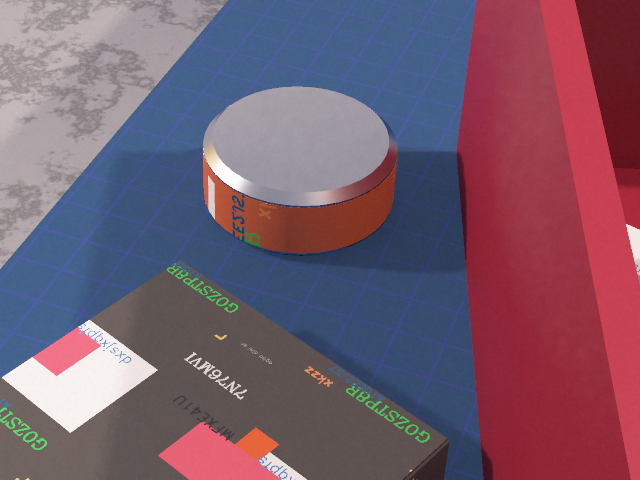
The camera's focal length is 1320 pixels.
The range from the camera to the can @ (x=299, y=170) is 555 millimetres.
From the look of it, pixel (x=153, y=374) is 471 millimetres from the camera.
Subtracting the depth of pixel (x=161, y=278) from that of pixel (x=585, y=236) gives -189 millimetres.
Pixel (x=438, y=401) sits 507 millimetres from the camera.
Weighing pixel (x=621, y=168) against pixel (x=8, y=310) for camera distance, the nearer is pixel (x=8, y=310).
